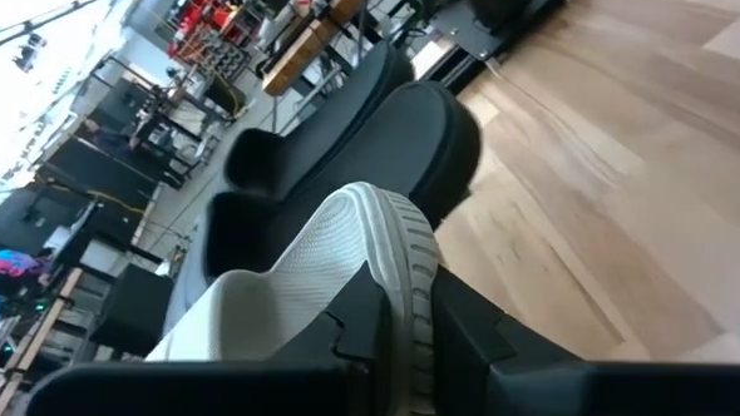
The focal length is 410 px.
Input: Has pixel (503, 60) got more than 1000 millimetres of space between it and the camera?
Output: No.
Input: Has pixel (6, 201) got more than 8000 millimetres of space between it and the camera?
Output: No.
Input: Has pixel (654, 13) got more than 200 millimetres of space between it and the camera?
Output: Yes.
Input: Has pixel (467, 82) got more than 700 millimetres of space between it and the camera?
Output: No.
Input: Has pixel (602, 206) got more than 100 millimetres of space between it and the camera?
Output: Yes.
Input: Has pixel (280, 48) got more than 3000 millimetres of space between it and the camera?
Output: No.
